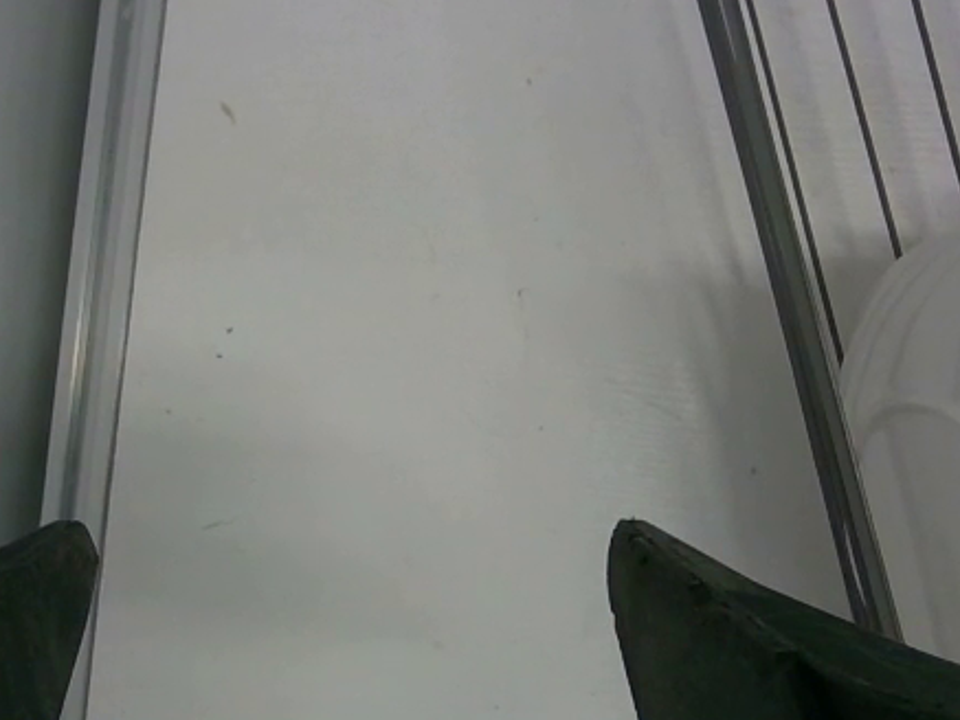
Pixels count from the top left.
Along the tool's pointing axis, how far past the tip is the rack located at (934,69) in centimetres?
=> Around 25.3 centimetres forward.
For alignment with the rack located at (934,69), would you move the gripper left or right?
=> Right, that's it.
